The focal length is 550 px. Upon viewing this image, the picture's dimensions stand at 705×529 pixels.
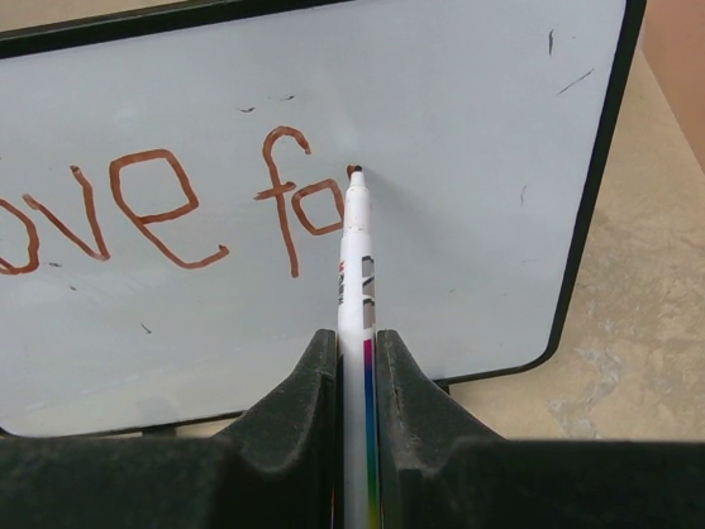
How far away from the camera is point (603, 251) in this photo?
335 mm

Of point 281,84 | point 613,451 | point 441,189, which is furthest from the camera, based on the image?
point 441,189

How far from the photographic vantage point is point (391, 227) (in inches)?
8.37

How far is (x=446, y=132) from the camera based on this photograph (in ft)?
0.608

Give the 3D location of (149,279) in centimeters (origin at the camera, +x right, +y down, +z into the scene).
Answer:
(-8.1, 0.6, 22.1)

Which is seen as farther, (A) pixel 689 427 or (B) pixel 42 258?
(A) pixel 689 427

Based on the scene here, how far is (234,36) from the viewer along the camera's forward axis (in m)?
0.157

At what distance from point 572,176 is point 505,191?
0.99 inches

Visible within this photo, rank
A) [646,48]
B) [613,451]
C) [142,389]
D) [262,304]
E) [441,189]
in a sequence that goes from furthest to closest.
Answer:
[646,48]
[142,389]
[262,304]
[441,189]
[613,451]

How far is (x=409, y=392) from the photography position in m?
0.096

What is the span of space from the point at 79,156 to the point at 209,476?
17.4cm

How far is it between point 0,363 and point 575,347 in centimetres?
30.4

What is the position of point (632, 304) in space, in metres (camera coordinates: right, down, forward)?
(0.171, 0.024, 0.329)

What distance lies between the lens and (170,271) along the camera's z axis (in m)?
0.218

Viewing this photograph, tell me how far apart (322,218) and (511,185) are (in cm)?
7.2

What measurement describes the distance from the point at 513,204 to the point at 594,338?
15.9 cm

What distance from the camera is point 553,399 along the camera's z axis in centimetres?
32.2

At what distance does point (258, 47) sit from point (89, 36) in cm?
4.6

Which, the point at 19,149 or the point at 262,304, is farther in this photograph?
the point at 262,304

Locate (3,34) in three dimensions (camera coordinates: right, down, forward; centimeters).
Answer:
(-9.5, -6.2, 15.3)

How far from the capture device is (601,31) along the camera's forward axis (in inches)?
6.52

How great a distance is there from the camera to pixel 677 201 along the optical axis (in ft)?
1.111
